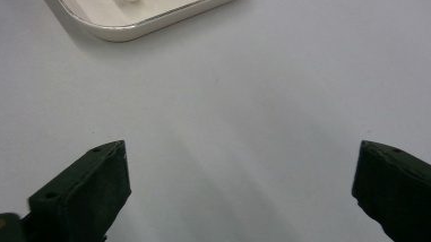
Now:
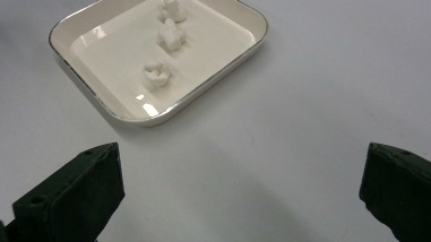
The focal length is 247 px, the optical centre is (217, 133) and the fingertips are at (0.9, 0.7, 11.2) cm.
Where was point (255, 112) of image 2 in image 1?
[223, 55]
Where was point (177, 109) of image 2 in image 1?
[143, 30]
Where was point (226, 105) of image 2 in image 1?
[196, 41]
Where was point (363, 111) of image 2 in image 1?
[322, 80]
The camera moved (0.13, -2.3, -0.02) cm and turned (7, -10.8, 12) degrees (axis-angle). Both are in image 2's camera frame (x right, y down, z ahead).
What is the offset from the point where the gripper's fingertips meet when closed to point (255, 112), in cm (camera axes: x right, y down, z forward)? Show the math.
Same point in image 1: (223, 55)
Lens distortion: small
Corrected for the turn = (223, 55) rotated by (-7, 10.8, -12) degrees = (256, 82)
Disparity in y = 82 - 112 = -30 px
Pixels from centre = 82 - 133 = -51 px
Depth = (focal length * move down - pixels from centre * move ahead) / disparity = (247 * (-2.3) - (-51) * (-0.02)) / (-30) = (-568.1 - 1.02) / (-30) = -569.12 / (-30) = 19.0 cm
Right of the camera = (x - centre x) * depth / focal length = (255 - 217) * 19.0 / 247 = 2.9 cm
Down from the camera = (y - centre y) * depth / focal length = (112 - 133) * 19.0 / 247 = -1.6 cm
From the fingertips = (right, down, depth) - fingertips = (2.9, -1.6, 19.0) - (0.9, 0.7, 11.2) = (2.0, -2.3, 7.8) cm
Between the fingers? no
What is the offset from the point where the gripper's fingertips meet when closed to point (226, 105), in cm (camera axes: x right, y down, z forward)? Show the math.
Same point in image 1: (196, 41)
Lens distortion: small
Corrected for the turn = (196, 41) rotated by (-7, 10.8, -12) degrees = (227, 76)
Disparity in y = 76 - 105 = -29 px
Pixels from centre = 76 - 133 = -57 px
Depth = (focal length * move down - pixels from centre * move ahead) / disparity = (247 * (-2.3) - (-57) * (-0.02)) / (-29) = (-568.1 - 1.14) / (-29) = -569.24 / (-29) = 19.6 cm
Right of the camera = (x - centre x) * depth / focal length = (226 - 217) * 19.6 / 247 = 0.7 cm
Down from the camera = (y - centre y) * depth / focal length = (105 - 133) * 19.6 / 247 = -2.2 cm
From the fingertips = (right, down, depth) - fingertips = (0.7, -2.2, 19.6) - (0.9, 0.7, 11.2) = (-0.2, -2.9, 8.4) cm
Between the fingers? no
